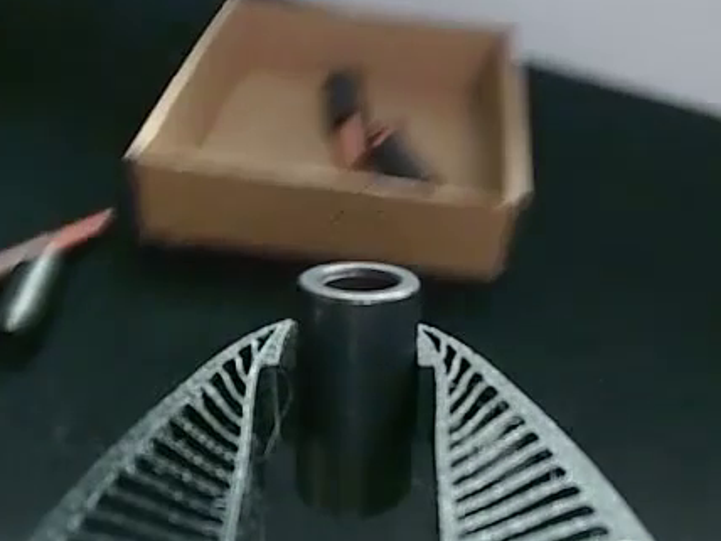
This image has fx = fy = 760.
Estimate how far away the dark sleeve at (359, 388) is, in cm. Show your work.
True size ≈ 2.0 cm
Opposite edges: (296, 385), (416, 391)
Size in pixels = √((416 - 296)² + (391 - 385)²) = 120 px
Depth = focal length · true size / size in pixels = 760 · 2.0 / 120 = 12.7 cm
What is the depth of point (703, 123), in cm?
43.4
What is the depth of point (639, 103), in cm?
44.5
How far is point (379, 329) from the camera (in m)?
0.119
